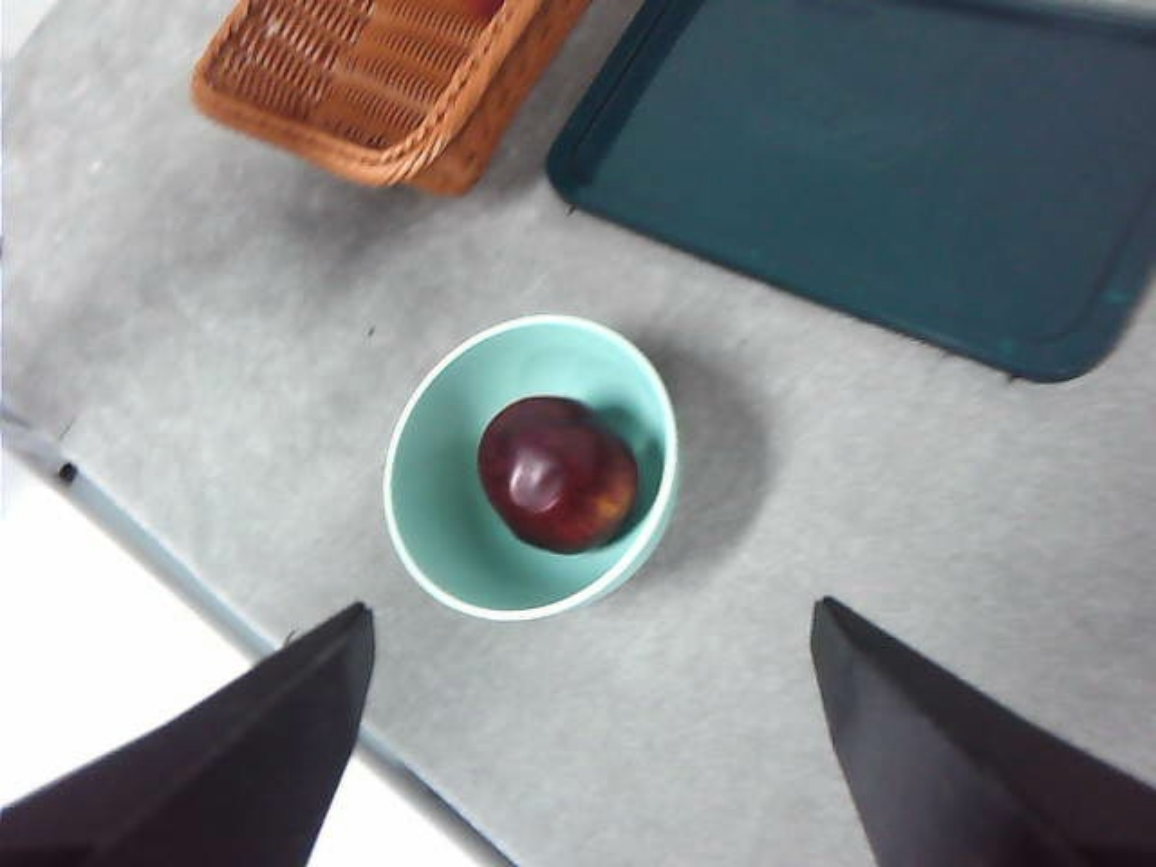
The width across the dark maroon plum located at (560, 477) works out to 6.4 centimetres.
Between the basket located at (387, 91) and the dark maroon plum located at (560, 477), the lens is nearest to the dark maroon plum.
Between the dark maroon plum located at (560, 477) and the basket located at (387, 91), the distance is 29.5 centimetres.
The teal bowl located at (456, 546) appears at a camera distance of 33.5 centimetres.
